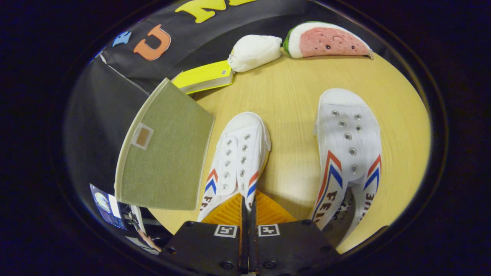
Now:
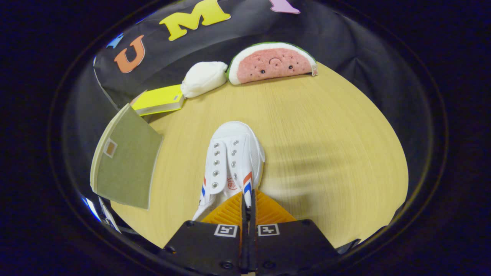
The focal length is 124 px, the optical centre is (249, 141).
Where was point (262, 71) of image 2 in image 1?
[327, 46]
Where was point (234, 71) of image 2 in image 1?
[296, 44]
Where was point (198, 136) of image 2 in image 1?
[269, 113]
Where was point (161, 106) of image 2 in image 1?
[206, 82]
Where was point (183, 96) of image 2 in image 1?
[232, 70]
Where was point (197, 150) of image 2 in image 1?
[271, 130]
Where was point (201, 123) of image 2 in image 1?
[268, 98]
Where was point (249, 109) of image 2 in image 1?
[325, 84]
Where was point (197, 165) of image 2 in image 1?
[275, 151]
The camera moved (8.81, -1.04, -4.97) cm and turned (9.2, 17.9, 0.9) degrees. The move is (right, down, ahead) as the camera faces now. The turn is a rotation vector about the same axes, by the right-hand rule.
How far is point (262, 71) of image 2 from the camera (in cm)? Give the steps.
Same point in image 1: (327, 46)
Lens distortion: too large to triangulate
Depth by eye ≈ 30.8 cm
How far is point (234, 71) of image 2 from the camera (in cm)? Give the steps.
Same point in image 1: (296, 44)
Lens distortion: too large to triangulate
Depth by eye ≈ 31.4 cm
